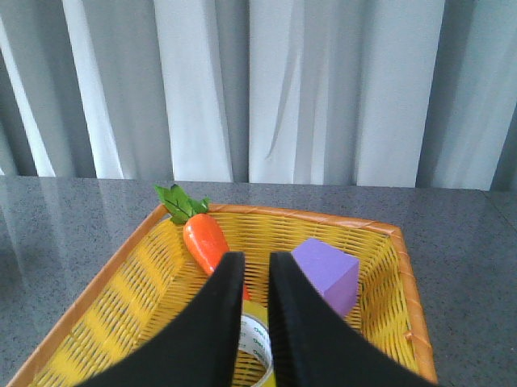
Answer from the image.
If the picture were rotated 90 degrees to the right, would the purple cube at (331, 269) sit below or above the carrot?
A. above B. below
B
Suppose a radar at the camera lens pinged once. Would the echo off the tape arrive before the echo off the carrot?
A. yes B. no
A
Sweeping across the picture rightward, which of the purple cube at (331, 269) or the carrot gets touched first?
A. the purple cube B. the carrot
B
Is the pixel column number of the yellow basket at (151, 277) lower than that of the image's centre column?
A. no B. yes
B
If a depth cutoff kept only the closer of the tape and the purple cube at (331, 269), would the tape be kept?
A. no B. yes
B
